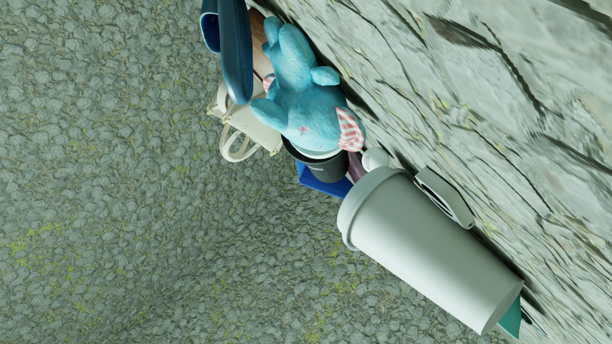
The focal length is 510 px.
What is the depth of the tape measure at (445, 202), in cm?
54.8
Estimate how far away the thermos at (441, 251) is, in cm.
64.6
